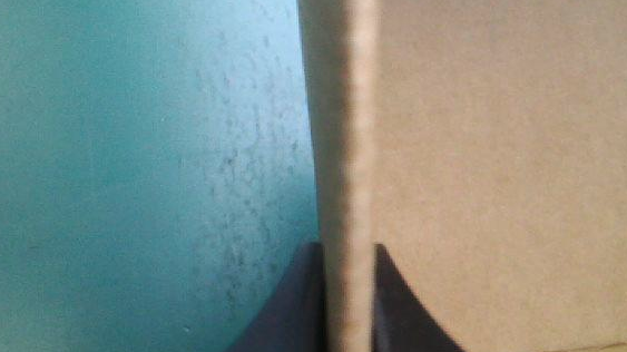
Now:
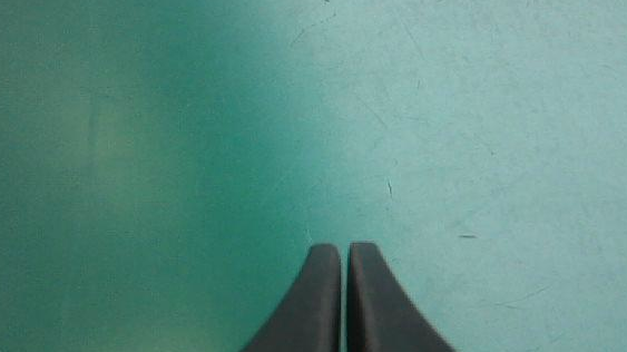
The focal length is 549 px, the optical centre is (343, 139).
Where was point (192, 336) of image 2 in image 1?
out of view
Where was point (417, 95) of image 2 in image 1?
out of view
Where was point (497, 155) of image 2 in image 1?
out of view
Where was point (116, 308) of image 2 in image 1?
out of view
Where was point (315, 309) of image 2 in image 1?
on the gripper
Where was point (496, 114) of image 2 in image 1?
out of view
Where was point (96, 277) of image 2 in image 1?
out of view
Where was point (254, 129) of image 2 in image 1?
out of view
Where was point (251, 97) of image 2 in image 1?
out of view
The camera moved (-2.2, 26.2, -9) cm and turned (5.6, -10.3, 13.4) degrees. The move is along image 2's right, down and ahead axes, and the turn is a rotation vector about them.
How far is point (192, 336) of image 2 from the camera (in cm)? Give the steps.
Match in image 1: out of view, so can't triangulate
Depth ≈ 30.2 cm
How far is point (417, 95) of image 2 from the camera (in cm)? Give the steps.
Match in image 1: out of view, so can't triangulate
Depth ≈ 33.8 cm
